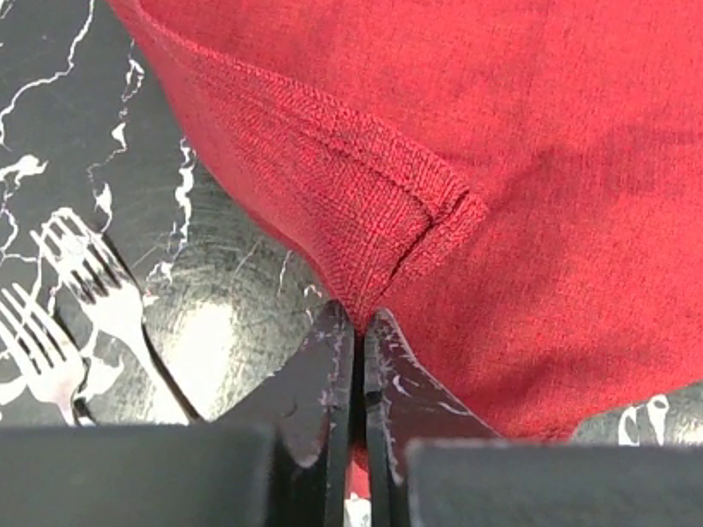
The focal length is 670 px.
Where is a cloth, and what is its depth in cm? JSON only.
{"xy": [564, 83], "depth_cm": 34.0}
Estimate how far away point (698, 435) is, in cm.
34.0
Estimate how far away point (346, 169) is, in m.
0.174
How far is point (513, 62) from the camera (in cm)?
33.8
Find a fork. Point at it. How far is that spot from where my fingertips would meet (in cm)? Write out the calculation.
Where the fingertips would meet: at (365, 321), depth ≈ 14.9 cm
Fork: at (52, 366), depth ≈ 31.6 cm
Ahead = object depth - fingertip depth = 31.6 - 14.9 = 16.7 cm
Right of the fingertips ≈ -15.1 cm
Down from the fingertips ≈ 4.3 cm
Total distance = √(ahead² + right² + down²) = √(16.7² + (-15.1)² + 4.3²) = 22.9 cm
